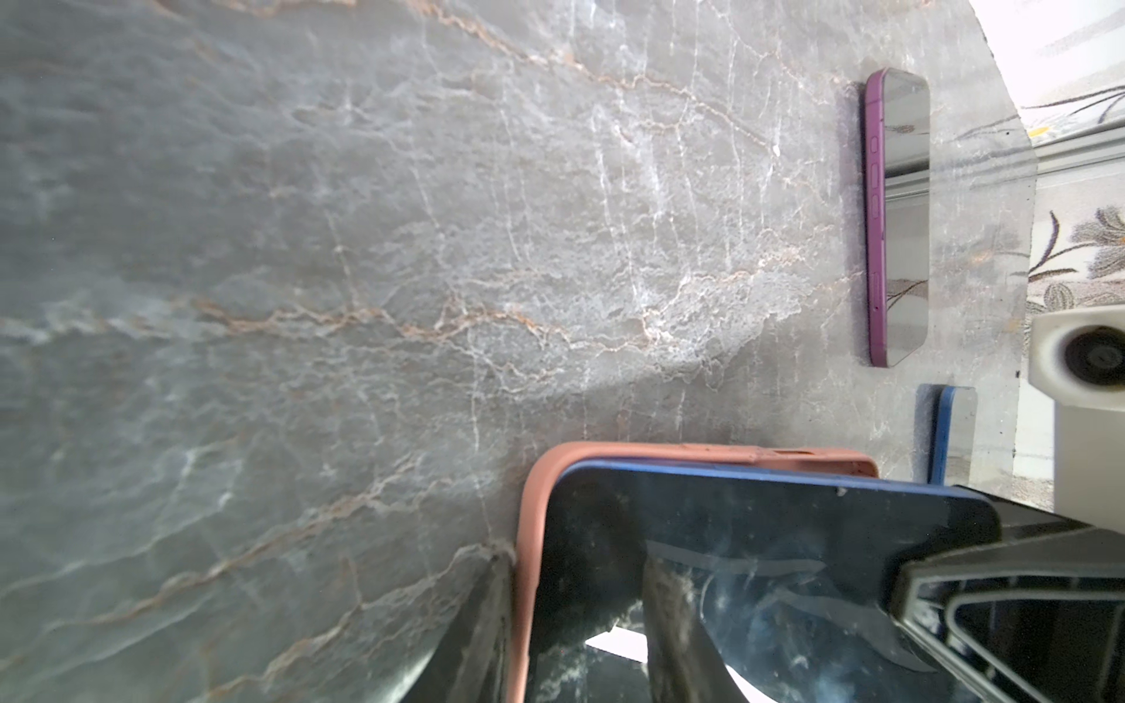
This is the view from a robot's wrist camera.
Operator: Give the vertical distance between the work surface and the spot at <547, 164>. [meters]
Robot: Its height is 0.000 meters.
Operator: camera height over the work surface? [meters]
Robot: The camera is at 0.089 meters.
